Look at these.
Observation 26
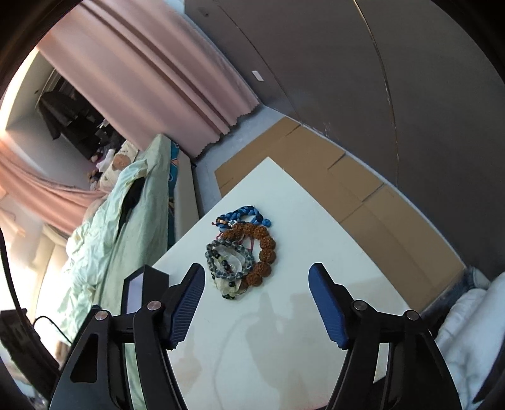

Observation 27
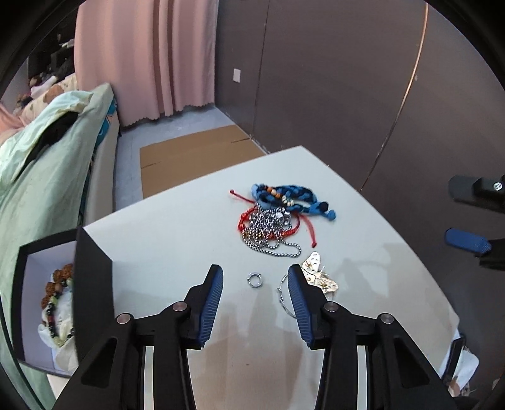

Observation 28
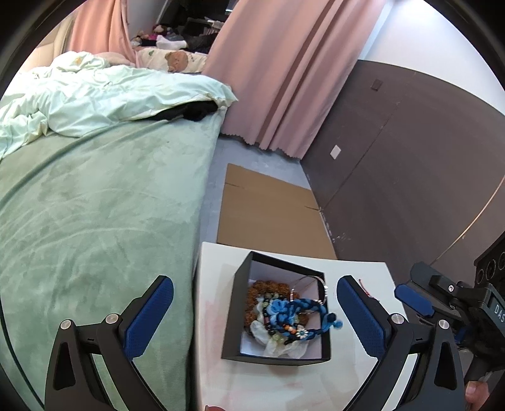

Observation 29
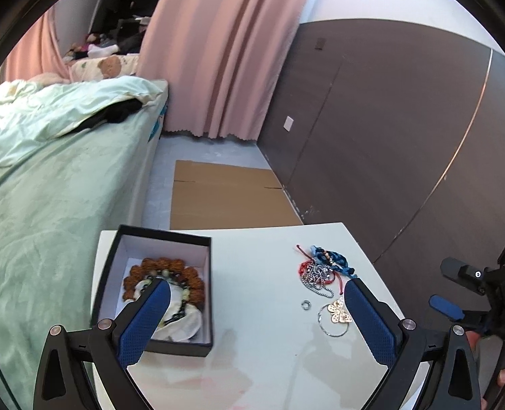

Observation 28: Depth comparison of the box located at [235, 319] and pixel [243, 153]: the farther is pixel [243, 153].
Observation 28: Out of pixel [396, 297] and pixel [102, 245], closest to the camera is pixel [396, 297].
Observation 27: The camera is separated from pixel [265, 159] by 0.26 m.
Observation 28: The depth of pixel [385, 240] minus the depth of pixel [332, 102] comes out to -0.54 m.
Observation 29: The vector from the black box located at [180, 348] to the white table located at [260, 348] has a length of 0.10 m.
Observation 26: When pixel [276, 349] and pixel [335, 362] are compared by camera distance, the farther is pixel [276, 349].
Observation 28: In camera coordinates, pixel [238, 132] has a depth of 1.49 m.
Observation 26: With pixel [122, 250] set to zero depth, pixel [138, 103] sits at 0.53 m.
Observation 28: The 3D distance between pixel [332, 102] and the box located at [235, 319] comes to 1.68 m.
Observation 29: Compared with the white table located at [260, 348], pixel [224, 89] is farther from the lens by 1.12 m.
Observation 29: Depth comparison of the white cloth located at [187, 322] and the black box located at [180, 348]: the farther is the white cloth.
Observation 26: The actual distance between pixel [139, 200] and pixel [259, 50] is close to 0.93 m.
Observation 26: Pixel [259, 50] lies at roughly 0.70 m from the camera.
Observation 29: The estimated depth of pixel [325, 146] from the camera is 0.98 m.
